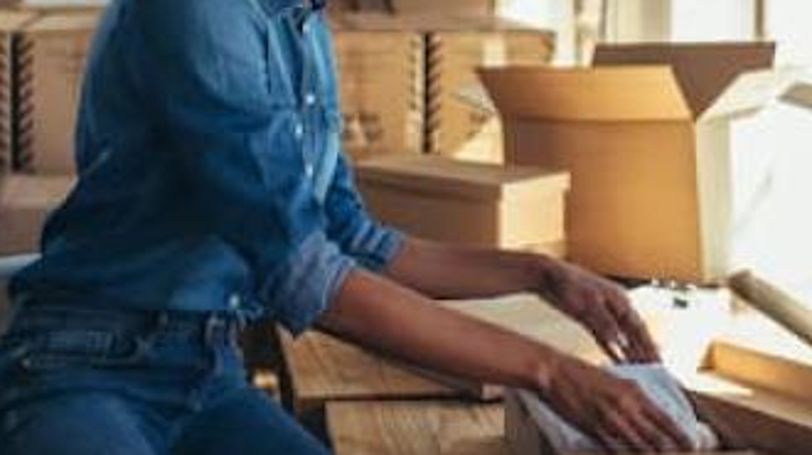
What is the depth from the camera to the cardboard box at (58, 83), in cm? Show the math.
Opposite edges: (61, 12), (35, 174)
True size across the view ≈ 35.1 cm
Apparent size = √((61 - 35)² + (174 - 12)²) = 164 px
Focal length ≈ 1830 px
Distance from the camera = focal length × true size / apparent size = 1830 × 35.1 / 164 = 391.7 cm
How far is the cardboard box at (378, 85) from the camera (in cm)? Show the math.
Opposite edges: (377, 15), (387, 154)
True size across the view ≈ 30.3 cm
Apparent size = √((387 - 377)² + (154 - 15)²) = 139 px
Distance from the camera = focal length × true size / apparent size = 1830 × 30.3 / 139 = 398.9 cm
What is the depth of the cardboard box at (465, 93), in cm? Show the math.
Opposite edges: (495, 20), (495, 160)
True size across the view ≈ 30.7 cm
Apparent size = 160 - 20 = 140 px
Distance from the camera = focal length × true size / apparent size = 1830 × 30.7 / 140 = 401.3 cm
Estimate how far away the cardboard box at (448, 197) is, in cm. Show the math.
Opposite edges: (356, 183), (566, 212)
True size across the view ≈ 29.6 cm
Apparent size = √((566 - 356)² + (212 - 183)²) = 212 px
Distance from the camera = focal length × true size / apparent size = 1830 × 29.6 / 212 = 255.5 cm
